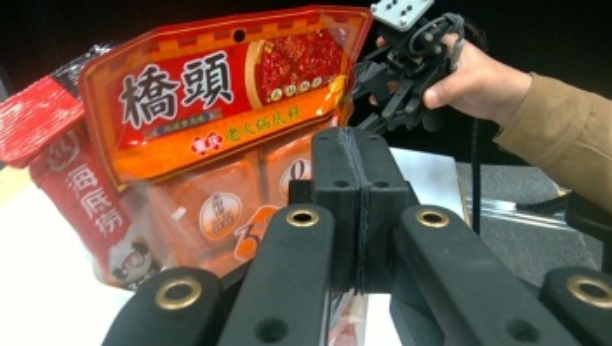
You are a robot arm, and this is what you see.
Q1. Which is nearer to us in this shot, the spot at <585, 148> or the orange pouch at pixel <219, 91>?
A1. orange pouch at pixel <219, 91>

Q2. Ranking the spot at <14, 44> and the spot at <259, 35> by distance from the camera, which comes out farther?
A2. spot at <14, 44>

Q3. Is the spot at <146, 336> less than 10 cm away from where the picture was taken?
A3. yes

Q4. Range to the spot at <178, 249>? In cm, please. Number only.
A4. 27.4

